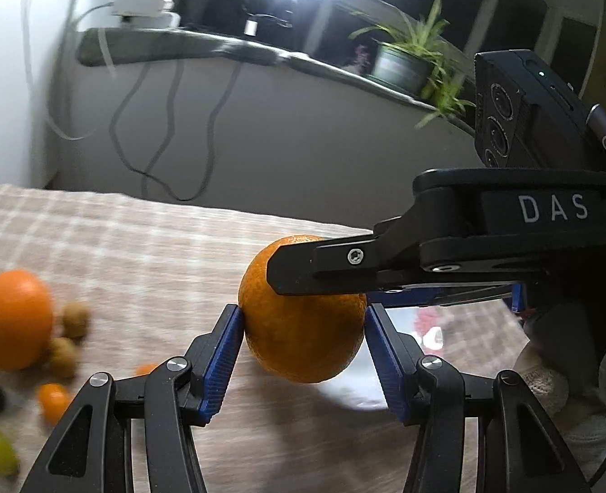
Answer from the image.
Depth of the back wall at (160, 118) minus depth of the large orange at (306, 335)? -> About 33.8 centimetres.
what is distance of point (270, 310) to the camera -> About 11.0 centimetres.
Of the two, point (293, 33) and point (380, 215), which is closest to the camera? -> Point (293, 33).
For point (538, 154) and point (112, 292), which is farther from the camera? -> Point (112, 292).
